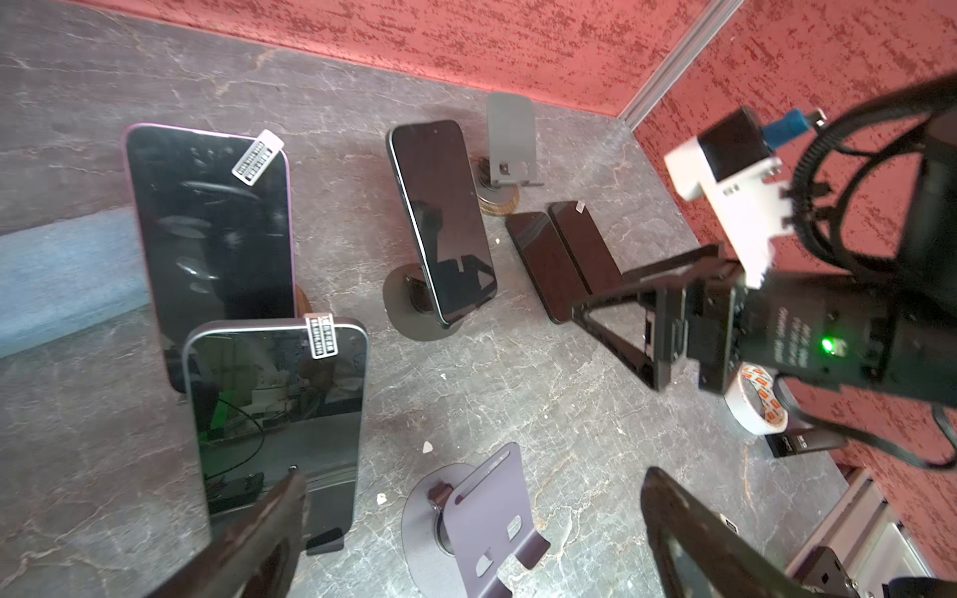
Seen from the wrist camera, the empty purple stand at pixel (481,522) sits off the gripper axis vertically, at 106 millimetres down.
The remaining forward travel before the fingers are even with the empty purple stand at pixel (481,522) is 56 millimetres.
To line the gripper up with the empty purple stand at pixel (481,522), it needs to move 5 millimetres right.
